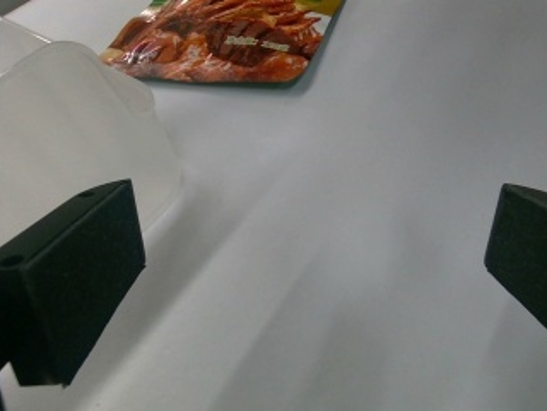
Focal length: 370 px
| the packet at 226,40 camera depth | 9.6 in |
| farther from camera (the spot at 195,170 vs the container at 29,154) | the spot at 195,170 |
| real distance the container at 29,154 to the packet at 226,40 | 6.4 in |
